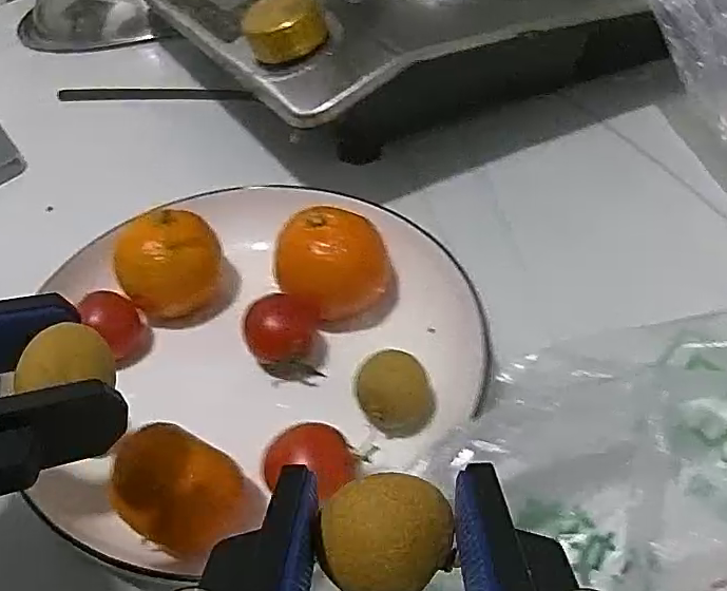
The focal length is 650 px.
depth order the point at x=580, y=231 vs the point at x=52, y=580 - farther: the point at x=580, y=231
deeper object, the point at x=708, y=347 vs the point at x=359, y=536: the point at x=708, y=347
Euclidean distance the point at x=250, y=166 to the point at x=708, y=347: 25.4 centimetres
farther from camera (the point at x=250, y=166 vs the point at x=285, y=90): the point at x=250, y=166
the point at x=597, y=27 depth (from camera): 33.3 centimetres
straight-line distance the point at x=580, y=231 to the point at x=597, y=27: 12.8 centimetres
